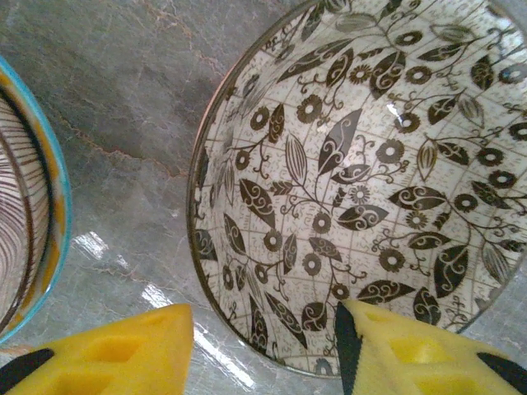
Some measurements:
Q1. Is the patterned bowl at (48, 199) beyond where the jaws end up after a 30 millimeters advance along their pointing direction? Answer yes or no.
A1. no

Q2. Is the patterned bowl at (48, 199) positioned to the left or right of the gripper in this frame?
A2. left

